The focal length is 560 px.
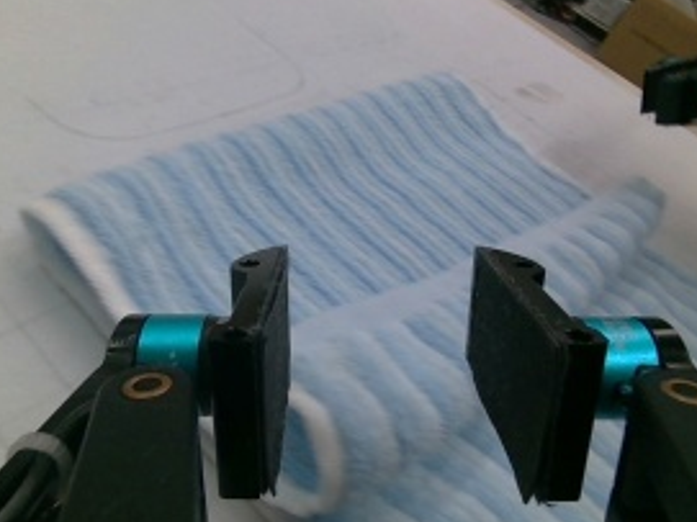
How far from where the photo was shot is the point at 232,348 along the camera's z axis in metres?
0.071

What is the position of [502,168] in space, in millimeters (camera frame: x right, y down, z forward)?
(84, -51, 311)

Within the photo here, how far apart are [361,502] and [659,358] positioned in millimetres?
85

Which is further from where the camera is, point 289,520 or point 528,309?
point 289,520

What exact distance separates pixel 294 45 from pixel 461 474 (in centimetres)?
26.4

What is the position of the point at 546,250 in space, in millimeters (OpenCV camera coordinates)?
(86, -4, 245)

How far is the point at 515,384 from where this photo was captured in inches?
3.36

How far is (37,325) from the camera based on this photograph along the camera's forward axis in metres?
0.153

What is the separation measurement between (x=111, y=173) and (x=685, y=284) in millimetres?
286

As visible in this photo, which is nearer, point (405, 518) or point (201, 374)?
point (201, 374)

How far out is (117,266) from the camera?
16.4 cm

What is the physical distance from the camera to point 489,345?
95 mm

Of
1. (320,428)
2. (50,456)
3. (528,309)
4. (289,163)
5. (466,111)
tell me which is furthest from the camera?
(466,111)

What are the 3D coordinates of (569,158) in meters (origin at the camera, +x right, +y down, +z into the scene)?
(0.143, -0.066, 0.367)

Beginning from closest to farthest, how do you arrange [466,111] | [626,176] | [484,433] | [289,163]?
[484,433]
[289,163]
[466,111]
[626,176]

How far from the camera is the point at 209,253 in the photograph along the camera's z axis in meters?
0.190

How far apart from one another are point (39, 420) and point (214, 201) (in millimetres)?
97

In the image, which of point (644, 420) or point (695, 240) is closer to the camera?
point (644, 420)

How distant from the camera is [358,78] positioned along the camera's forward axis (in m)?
0.332

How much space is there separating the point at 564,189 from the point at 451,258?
0.120 metres

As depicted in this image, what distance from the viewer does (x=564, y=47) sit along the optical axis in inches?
21.20

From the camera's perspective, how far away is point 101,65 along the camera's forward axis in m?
0.248

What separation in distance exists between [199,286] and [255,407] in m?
0.112
